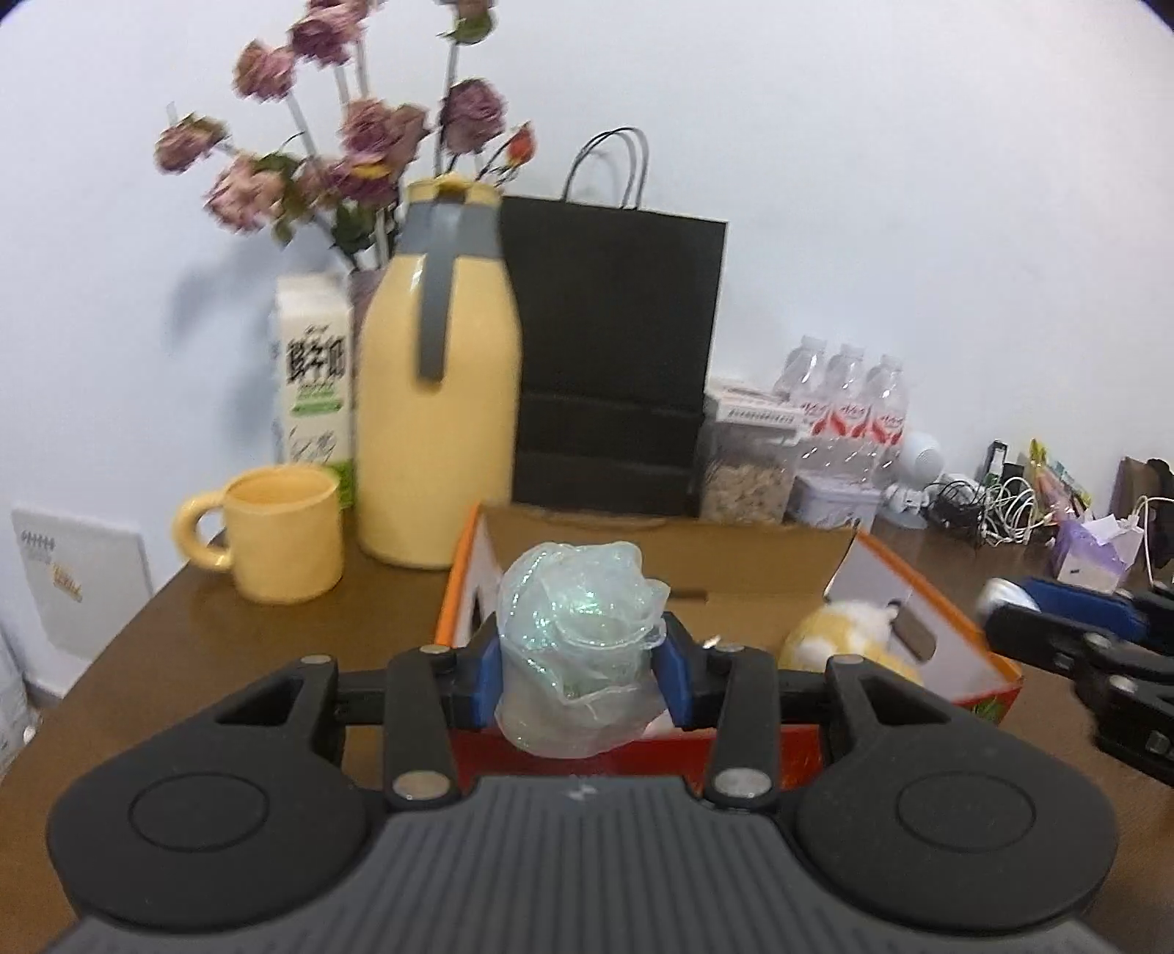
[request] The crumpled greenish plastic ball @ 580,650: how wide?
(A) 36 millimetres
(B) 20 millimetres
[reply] A
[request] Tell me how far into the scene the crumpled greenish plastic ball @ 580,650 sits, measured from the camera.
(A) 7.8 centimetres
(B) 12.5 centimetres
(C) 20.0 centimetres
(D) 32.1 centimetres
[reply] B
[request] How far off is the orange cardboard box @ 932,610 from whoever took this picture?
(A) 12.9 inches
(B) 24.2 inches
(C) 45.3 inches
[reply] A
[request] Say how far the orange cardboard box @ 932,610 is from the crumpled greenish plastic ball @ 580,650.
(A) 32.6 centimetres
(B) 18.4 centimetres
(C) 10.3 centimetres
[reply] A
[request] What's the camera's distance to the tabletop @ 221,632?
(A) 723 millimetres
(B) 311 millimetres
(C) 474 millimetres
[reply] B
